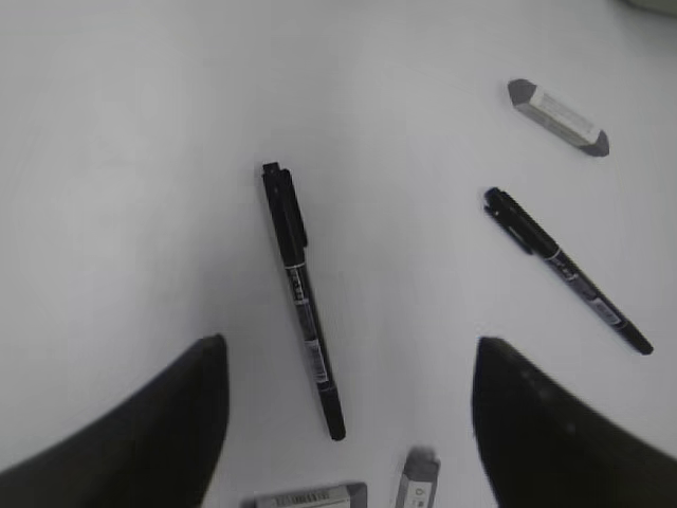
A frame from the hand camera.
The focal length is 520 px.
How far ahead of the fingertips is the eraser near (532, 101), measured along the gripper's pointing direction?

17.4 cm.

L/R offset to the eraser near (532, 101) from the tips?

Right 9.4 cm.

